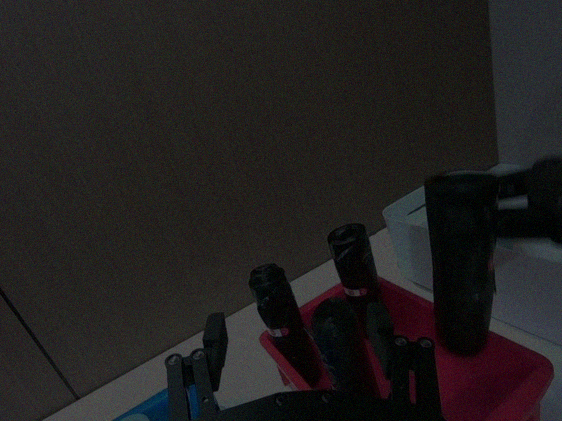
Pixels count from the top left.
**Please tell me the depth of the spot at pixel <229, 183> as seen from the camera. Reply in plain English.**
558 millimetres or so.

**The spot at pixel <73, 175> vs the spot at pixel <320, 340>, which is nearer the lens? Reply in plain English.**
It's the spot at pixel <320, 340>.

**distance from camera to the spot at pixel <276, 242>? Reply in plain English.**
The spot at pixel <276, 242> sits about 617 millimetres away.

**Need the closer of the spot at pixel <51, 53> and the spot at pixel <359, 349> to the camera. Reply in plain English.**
Pretty sure it's the spot at pixel <359, 349>.

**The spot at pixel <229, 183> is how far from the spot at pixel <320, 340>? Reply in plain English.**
344 millimetres

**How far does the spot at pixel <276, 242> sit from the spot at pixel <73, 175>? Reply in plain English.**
It's about 329 millimetres.

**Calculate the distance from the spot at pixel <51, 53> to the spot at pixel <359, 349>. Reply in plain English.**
That's roughly 487 millimetres.

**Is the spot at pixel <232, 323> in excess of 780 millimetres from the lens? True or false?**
False

